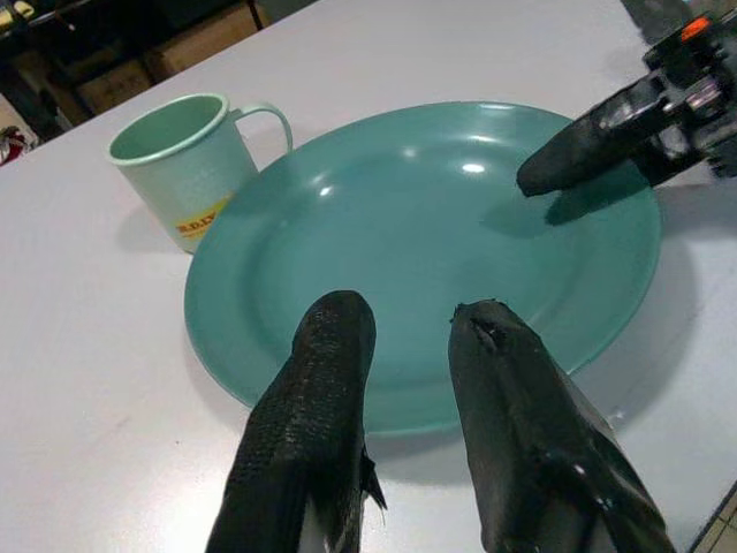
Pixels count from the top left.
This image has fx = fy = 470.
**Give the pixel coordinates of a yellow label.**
(203, 214)

